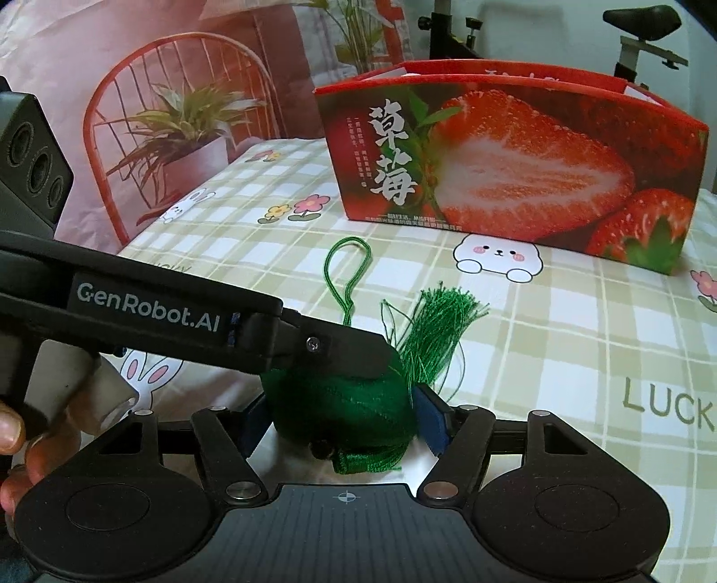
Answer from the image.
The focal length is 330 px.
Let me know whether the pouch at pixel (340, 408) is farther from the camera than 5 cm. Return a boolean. True
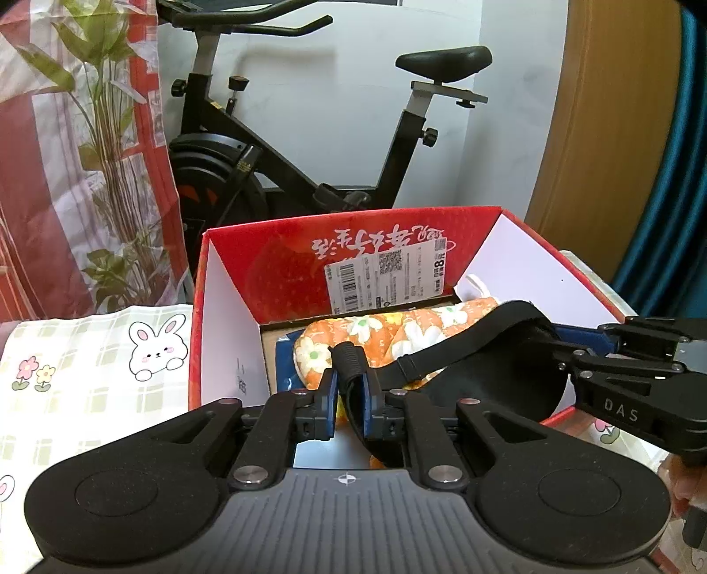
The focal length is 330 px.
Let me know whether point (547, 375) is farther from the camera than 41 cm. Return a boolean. False
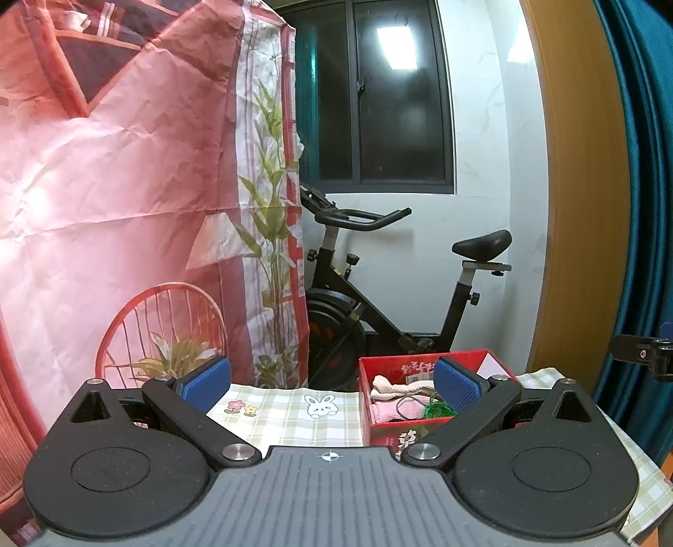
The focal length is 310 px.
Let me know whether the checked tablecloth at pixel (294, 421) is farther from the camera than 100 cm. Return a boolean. False
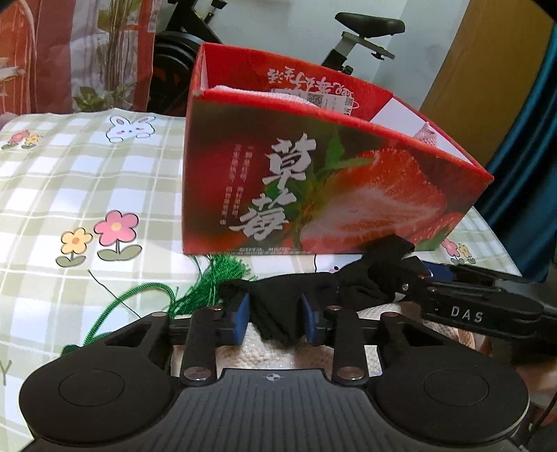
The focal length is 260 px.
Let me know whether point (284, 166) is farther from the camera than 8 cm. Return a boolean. True
